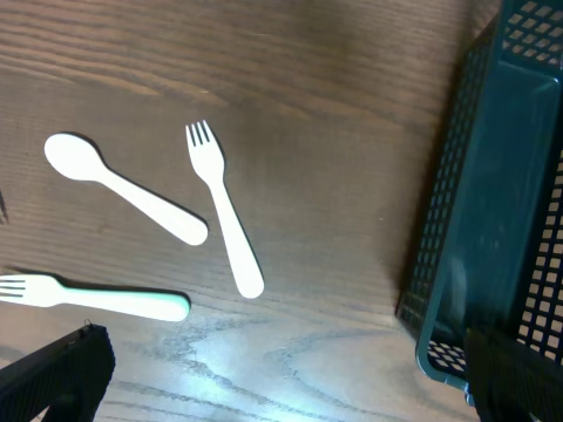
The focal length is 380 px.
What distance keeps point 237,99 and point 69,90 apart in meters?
0.146

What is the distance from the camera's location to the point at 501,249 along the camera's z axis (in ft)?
1.133

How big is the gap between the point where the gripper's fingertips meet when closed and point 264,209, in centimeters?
24.5

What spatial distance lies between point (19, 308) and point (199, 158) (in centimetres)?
19.8

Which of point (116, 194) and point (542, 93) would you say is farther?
point (542, 93)

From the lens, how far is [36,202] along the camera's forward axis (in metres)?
0.325

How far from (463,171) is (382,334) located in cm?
16.1

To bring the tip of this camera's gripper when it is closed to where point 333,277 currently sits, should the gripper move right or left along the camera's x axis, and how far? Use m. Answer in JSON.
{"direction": "right", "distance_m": 0.046}

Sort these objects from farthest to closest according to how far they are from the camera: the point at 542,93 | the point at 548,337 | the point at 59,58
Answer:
the point at 542,93 > the point at 59,58 > the point at 548,337

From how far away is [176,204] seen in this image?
1.090 feet

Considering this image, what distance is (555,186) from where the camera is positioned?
33.6 cm

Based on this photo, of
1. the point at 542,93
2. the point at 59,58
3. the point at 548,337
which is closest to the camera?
the point at 548,337

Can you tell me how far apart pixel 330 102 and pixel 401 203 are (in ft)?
0.368

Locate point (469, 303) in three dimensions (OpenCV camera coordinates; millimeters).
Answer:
(170, 83, 341)

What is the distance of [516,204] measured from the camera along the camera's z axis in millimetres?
348

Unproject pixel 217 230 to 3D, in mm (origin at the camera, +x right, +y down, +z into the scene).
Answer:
(-56, 17, 334)

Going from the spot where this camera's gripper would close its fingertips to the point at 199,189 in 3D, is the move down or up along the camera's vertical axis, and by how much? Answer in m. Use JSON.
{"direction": "up", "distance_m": 0.053}

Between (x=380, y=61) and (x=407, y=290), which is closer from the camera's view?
(x=407, y=290)

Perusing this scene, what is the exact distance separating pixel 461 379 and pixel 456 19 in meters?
0.315

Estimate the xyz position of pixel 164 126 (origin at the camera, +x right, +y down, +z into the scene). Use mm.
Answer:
(-102, -75, 335)

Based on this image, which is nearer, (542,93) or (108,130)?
(108,130)

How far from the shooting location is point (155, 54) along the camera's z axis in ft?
1.106

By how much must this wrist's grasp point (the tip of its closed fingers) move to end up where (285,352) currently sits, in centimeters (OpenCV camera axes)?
(0.4, 9.0, 23.7)

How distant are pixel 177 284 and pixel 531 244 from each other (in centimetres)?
32.0

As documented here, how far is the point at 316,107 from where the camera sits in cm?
34.4

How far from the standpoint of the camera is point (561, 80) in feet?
1.154

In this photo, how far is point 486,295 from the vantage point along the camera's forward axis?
1.124ft
